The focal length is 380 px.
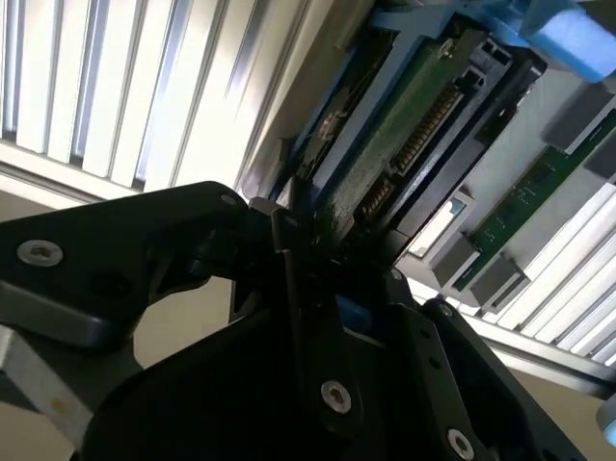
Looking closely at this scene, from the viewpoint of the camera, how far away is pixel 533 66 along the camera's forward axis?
9.2 centimetres

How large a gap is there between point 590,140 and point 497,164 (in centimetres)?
4.7

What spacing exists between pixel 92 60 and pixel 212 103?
0.07m

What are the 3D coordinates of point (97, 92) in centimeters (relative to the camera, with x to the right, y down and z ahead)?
(-12.4, -8.1, 22.3)

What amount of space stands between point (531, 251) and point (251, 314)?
0.25 meters

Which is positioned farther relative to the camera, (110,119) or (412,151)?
(110,119)

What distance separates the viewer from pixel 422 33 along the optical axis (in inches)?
4.43

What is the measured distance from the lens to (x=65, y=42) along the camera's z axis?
0.21m

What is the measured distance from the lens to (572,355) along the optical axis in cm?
33.2

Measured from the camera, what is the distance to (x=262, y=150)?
0.23 meters

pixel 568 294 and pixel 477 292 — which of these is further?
pixel 568 294

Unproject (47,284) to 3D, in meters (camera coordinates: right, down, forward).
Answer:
(-0.044, 0.009, 0.063)

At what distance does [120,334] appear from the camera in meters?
0.07

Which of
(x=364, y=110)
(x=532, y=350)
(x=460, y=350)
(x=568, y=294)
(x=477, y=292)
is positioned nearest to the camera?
(x=460, y=350)

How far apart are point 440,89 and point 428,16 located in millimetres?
29

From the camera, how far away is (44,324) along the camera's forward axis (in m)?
0.06

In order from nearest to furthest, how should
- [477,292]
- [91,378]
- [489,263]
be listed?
[91,378], [489,263], [477,292]

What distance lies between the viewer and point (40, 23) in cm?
20.4

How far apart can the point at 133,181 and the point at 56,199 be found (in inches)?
2.28

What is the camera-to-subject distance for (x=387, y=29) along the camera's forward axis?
0.14 m

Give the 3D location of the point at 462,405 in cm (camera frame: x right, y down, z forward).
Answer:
(3.1, 3.5, 7.7)

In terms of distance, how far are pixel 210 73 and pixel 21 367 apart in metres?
0.19

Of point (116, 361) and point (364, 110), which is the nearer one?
point (116, 361)
